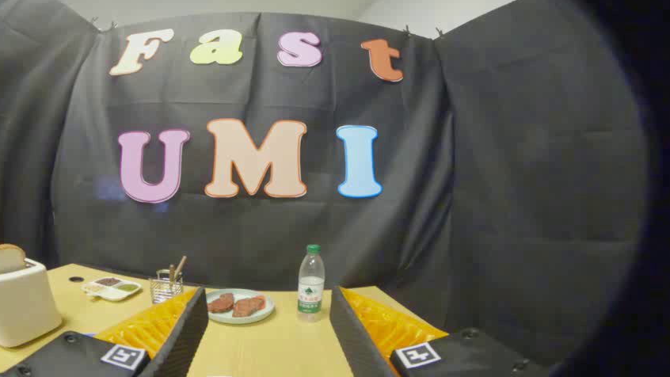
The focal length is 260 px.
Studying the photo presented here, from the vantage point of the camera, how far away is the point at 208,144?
0.870m

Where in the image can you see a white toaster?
[7, 303]

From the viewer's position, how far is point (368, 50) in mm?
1098

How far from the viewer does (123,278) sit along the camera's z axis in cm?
66.5

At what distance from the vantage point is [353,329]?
10.4 centimetres

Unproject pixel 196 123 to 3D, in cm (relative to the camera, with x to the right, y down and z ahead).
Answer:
(-51.9, -29.4, 86.2)

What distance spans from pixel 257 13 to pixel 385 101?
81.2cm

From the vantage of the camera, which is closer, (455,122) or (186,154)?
(186,154)

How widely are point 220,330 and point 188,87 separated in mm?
1009

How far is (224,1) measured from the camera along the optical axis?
1.591 meters

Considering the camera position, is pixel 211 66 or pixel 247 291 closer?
pixel 247 291

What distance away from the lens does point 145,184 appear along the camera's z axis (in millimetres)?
792

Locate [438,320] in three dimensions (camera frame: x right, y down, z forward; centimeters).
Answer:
(50.8, 66.5, 97.3)

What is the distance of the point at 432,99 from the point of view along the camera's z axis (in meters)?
1.106

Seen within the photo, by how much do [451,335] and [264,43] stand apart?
1244 millimetres

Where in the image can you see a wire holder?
(166, 285)

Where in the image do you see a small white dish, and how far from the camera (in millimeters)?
(112, 291), 500 millimeters

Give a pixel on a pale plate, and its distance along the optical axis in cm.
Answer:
(231, 319), 50.4 cm

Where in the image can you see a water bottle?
(310, 280)

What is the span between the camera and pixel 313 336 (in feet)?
1.665

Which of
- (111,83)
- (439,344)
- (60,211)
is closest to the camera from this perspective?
(439,344)

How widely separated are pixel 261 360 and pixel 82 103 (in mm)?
1319
